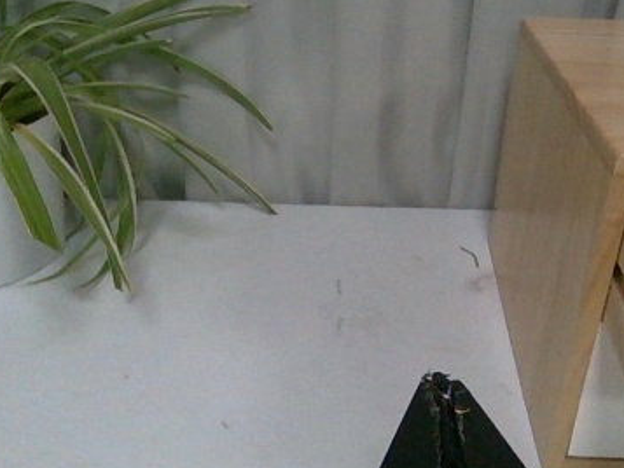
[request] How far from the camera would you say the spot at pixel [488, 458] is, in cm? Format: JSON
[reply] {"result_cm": 8}
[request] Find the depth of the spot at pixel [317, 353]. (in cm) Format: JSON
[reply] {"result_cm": 51}
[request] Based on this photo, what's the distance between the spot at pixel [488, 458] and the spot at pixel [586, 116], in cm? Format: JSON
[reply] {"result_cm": 30}
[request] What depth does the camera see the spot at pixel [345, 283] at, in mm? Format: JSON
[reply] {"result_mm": 580}
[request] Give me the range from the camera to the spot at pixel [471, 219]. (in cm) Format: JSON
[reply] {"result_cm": 67}
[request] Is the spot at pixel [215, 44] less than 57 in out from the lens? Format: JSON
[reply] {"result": true}
